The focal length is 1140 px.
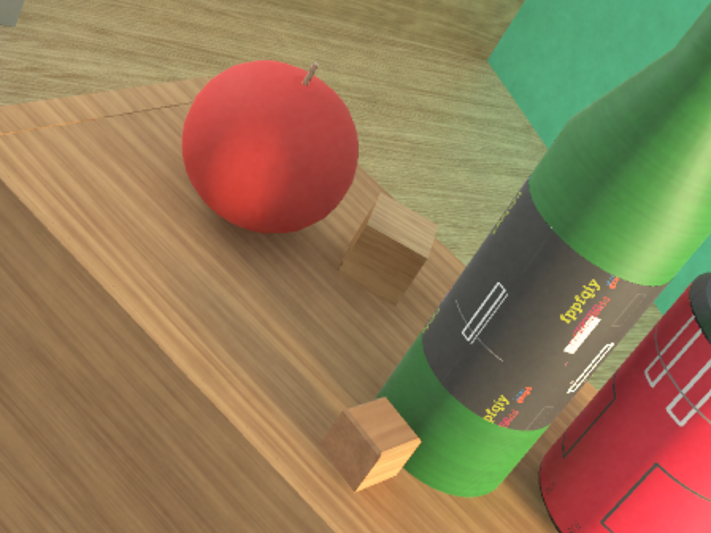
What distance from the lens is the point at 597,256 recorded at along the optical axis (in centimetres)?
35.8

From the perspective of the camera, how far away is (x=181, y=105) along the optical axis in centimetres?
53.8

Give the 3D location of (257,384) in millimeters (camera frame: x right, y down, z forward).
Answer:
(-35, 43, 423)

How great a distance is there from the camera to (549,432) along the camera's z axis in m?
0.482

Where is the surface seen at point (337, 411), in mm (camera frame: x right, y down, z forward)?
(-7, 55, 431)

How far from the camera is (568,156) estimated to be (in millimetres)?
360

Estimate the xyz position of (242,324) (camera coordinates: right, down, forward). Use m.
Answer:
(-0.043, 0.022, 0.444)

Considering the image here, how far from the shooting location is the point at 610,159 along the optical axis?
1.144 feet

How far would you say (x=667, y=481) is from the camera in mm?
397

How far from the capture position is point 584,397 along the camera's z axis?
0.514m

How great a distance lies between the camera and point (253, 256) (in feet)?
1.570

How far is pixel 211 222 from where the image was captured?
483 mm
